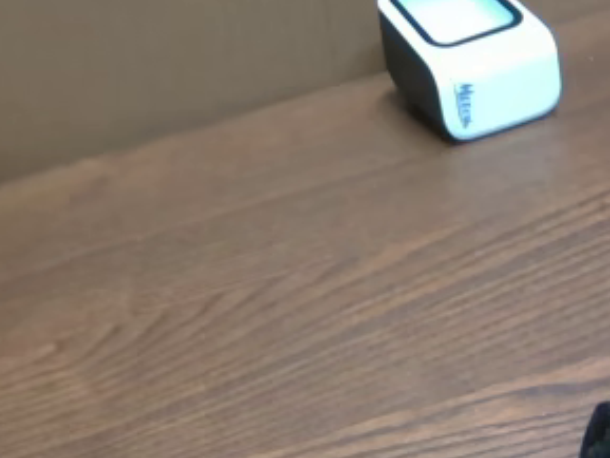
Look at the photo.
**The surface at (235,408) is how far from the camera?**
33.1 centimeters.

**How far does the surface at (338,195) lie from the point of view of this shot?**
47.6 centimeters.

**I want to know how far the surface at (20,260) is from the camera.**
47.9 centimeters.

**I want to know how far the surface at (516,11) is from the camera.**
50.3 centimeters.

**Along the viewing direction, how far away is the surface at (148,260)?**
44.9 centimeters.

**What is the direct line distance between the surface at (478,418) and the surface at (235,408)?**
10.9 centimeters.

